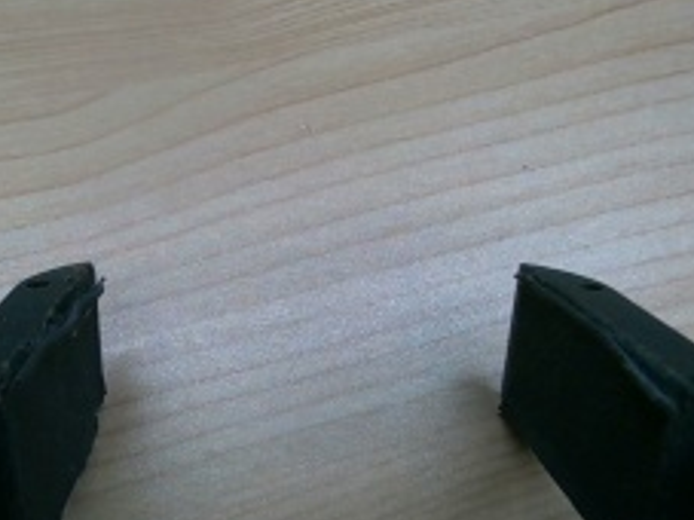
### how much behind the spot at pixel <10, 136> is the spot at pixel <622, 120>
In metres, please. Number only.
0.023

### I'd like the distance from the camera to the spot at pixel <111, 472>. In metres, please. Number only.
0.099

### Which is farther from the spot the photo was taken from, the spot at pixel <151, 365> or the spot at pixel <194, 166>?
spot at pixel <194, 166>

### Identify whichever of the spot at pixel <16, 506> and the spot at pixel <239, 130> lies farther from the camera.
spot at pixel <239, 130>

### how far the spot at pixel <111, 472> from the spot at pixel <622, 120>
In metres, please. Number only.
0.123

